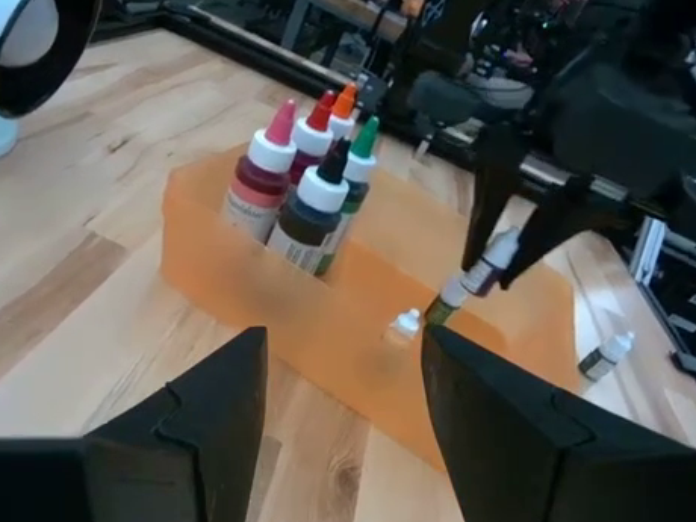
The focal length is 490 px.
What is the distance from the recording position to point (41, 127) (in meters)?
0.388

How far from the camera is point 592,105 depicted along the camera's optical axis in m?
0.229

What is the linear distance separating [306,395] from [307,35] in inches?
99.00

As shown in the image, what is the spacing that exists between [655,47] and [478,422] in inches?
9.00

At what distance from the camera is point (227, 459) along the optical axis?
72 millimetres

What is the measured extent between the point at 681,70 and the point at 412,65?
508 mm

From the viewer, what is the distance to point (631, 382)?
471 millimetres

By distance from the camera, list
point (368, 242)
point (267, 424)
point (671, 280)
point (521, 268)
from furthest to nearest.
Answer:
1. point (671, 280)
2. point (368, 242)
3. point (521, 268)
4. point (267, 424)

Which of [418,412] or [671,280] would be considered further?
[671,280]

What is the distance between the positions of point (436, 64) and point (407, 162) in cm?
13.4

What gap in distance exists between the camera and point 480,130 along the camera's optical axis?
292 millimetres

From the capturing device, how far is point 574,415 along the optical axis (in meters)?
0.067

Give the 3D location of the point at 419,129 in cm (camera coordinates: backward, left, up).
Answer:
(-76.8, -10.9, 20.3)

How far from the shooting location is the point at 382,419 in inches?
11.71

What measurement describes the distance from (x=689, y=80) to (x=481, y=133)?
0.096 metres

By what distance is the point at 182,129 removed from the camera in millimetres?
497

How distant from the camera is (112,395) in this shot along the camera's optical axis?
237mm

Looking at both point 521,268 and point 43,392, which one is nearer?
point 43,392

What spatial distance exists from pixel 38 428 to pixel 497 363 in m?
0.213

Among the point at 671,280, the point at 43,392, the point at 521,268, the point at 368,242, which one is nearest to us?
the point at 43,392

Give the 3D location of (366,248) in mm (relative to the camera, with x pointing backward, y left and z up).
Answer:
(-458, -16, 11)

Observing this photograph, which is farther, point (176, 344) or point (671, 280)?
point (671, 280)

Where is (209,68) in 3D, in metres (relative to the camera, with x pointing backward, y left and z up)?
(-0.672, 0.194, 0.269)
